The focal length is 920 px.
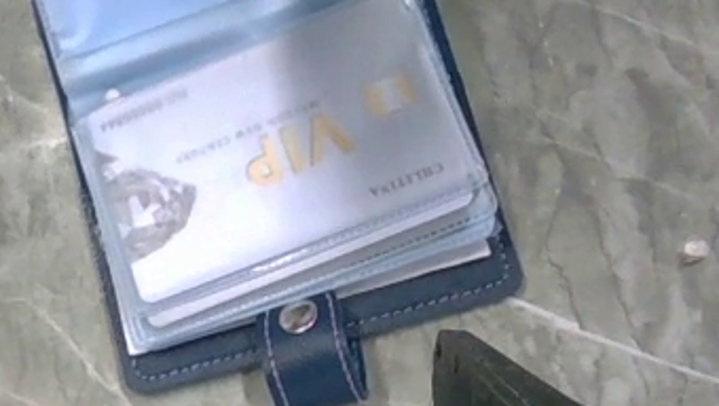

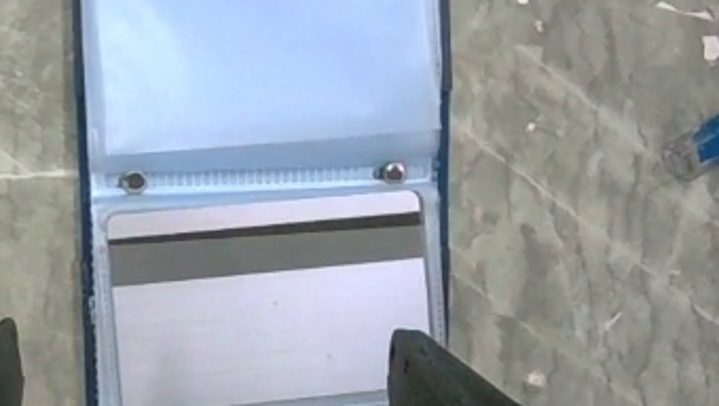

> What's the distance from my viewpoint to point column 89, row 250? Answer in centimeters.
24.1 cm.
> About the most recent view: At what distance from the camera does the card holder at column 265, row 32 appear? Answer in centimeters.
24.1 cm.
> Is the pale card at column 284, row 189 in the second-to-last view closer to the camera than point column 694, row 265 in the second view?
Yep.
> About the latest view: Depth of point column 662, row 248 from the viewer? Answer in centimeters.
28.9 cm.
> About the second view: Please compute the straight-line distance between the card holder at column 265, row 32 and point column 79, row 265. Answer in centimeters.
8.1 cm.
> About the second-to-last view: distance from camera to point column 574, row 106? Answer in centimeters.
23.9 cm.
